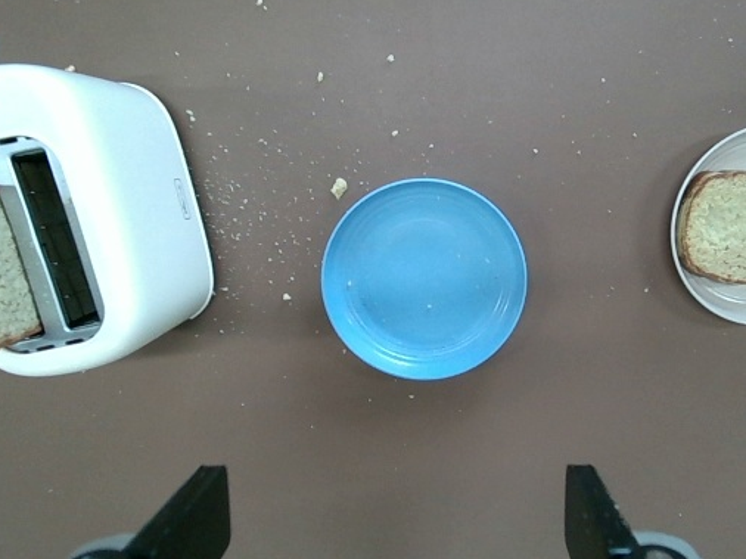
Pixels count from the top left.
Relative to the gripper's fingertips, the toaster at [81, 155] is positioned twenty-three centimetres left, twelve centimetres up and twenty-four centimetres forward.
The along-axis distance from the fingertips to the blue plate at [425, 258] works out to forty centimetres.
Going by the hand-eye camera, the hand must shift toward the blue plate up.
